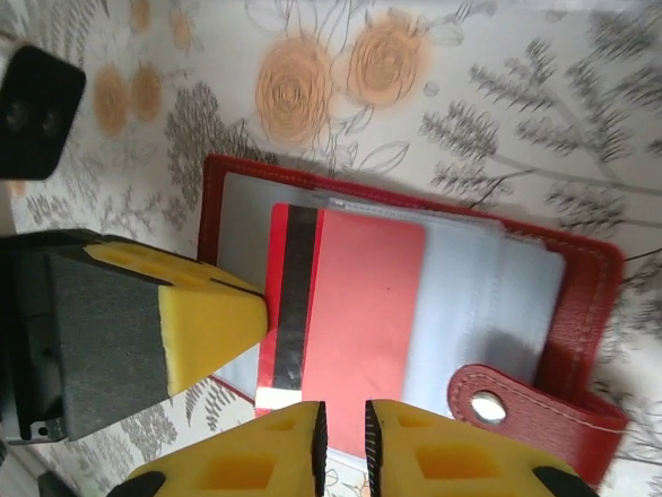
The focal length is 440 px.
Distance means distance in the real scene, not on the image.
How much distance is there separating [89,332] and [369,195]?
0.098 metres

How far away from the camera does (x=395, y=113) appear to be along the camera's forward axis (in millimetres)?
144

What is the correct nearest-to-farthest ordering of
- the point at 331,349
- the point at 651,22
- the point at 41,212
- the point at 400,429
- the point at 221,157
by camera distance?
the point at 400,429 < the point at 651,22 < the point at 331,349 < the point at 221,157 < the point at 41,212

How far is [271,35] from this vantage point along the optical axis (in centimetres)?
17.3

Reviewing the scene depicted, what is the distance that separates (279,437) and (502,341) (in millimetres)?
76

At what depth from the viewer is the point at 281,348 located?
162 millimetres

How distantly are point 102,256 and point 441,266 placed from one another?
0.347 ft

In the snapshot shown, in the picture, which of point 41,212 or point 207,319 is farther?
point 41,212

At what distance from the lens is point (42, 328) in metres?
0.137

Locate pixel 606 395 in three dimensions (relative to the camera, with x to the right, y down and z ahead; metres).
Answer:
(0.074, 0.040, 0.116)

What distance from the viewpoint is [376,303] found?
0.142 metres

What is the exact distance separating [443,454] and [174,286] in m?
0.096

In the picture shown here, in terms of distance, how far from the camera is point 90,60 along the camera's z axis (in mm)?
267

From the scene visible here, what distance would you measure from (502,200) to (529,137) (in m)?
0.019

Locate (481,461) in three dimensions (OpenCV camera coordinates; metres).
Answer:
(0.023, 0.032, 0.066)

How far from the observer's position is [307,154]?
170 millimetres

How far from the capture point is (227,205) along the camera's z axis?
0.663ft

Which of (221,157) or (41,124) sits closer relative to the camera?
(41,124)

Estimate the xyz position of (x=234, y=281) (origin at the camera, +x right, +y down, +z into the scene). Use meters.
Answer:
(-0.036, 0.013, 0.167)

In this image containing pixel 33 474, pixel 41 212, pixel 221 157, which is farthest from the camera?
pixel 33 474

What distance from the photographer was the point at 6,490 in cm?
55.6

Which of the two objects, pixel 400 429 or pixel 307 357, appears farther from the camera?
pixel 307 357

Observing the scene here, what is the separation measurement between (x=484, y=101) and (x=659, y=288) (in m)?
0.067
